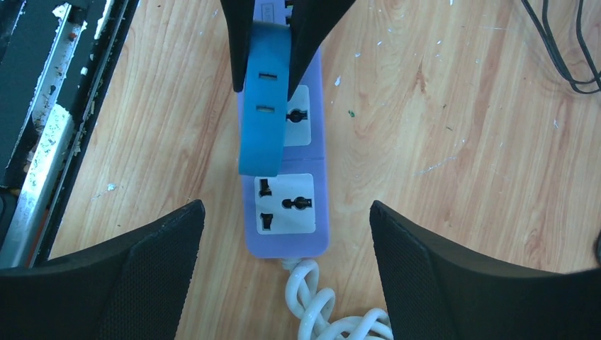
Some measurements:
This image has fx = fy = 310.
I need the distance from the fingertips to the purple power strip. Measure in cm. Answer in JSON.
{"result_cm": 3.0}
